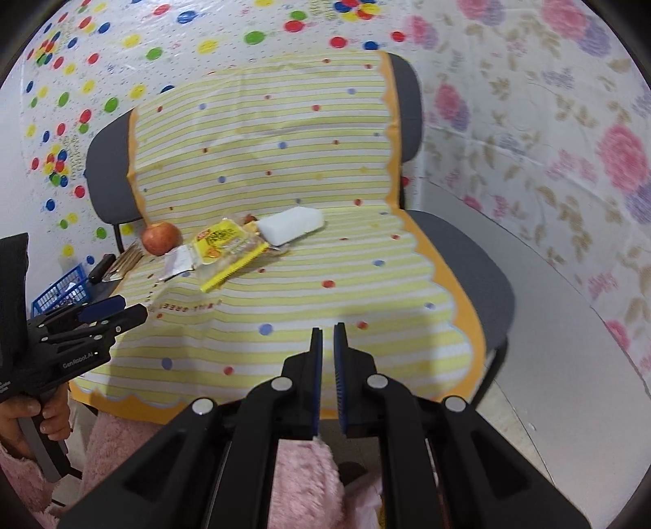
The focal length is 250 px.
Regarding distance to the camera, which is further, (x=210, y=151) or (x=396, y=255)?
(x=210, y=151)

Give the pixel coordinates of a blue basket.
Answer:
[61,291]

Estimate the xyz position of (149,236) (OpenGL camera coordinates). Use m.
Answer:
(-0.362, 0.080, -0.420)

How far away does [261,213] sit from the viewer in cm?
49.7

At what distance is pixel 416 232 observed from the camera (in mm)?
384

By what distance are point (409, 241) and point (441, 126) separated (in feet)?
1.549

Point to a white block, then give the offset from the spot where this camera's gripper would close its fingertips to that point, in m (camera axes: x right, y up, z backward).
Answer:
(291, 226), offset (-0.054, 0.113, -0.258)

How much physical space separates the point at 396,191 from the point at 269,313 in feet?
1.210

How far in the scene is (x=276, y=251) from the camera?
0.373 meters

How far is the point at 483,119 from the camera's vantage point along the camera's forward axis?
41.8 cm

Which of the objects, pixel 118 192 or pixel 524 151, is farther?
pixel 118 192

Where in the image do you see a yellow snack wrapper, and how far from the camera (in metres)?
[228, 244], 0.354 metres

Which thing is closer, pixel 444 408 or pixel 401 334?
pixel 444 408

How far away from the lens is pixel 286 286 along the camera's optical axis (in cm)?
31.4

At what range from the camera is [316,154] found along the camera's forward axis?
1.433 feet

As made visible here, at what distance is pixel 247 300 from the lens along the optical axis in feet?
0.966

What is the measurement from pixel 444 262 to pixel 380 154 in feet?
0.847

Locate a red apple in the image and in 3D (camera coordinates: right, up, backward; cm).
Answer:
(161, 237), at (-33.6, 7.7, -43.2)

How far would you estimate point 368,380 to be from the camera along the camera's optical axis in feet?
0.253

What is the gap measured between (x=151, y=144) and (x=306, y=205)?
37.6 centimetres

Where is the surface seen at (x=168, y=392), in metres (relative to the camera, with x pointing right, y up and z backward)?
(-0.171, -0.128, -0.214)
